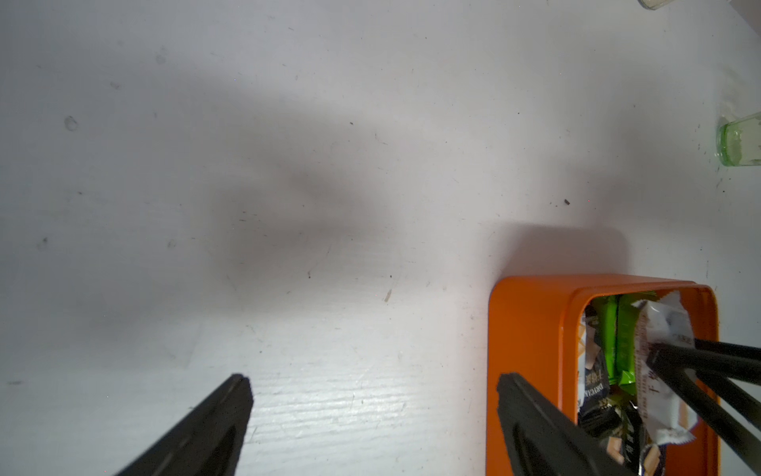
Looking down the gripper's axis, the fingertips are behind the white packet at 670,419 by 2.4 cm.
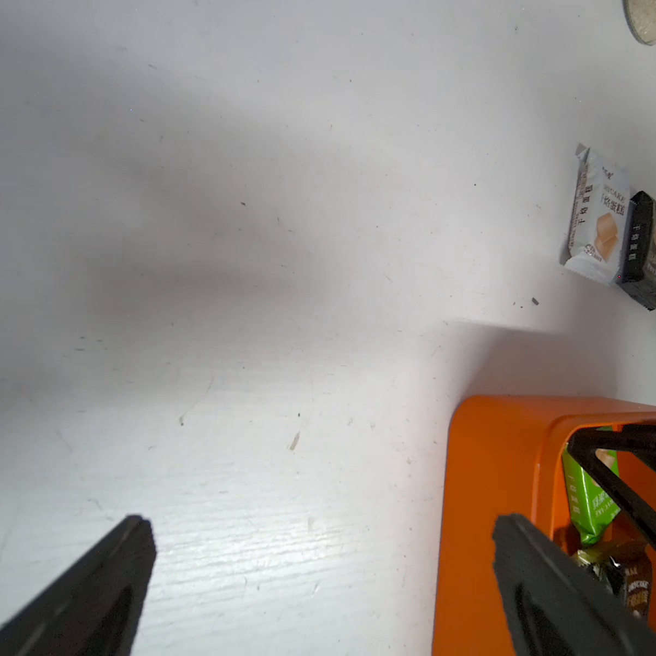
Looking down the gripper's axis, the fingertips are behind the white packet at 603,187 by 21.3 cm.
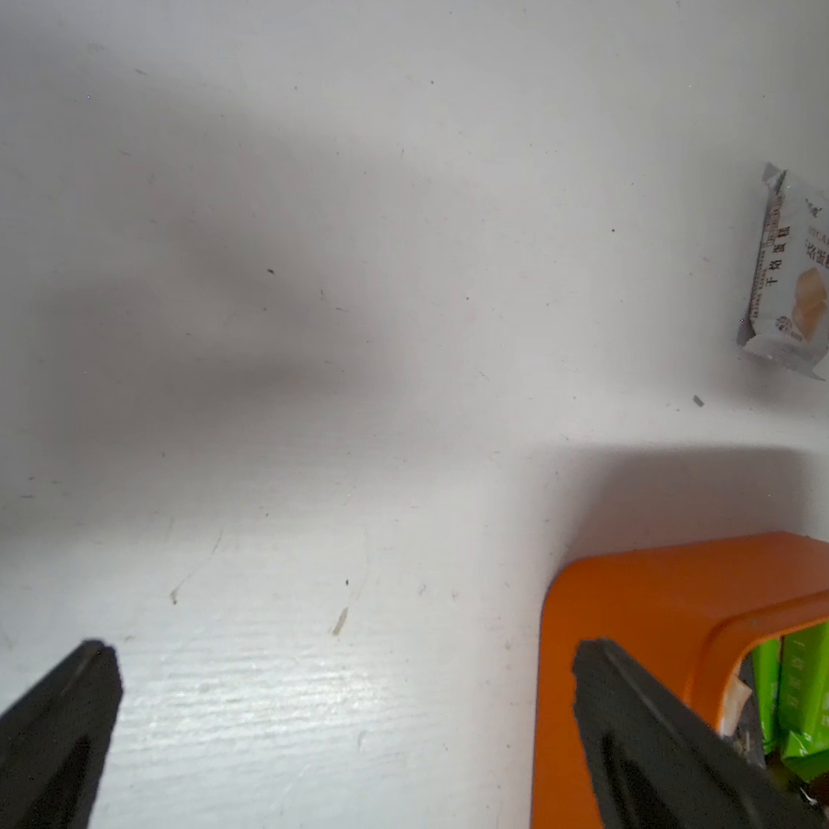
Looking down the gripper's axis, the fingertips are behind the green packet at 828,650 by 7.6 cm.
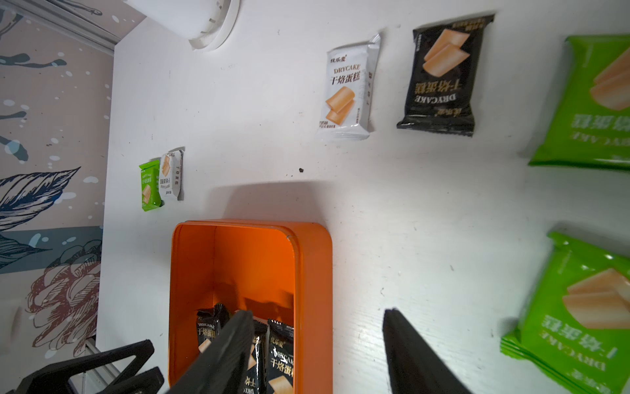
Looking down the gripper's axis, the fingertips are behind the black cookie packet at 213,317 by 10.4 cm.
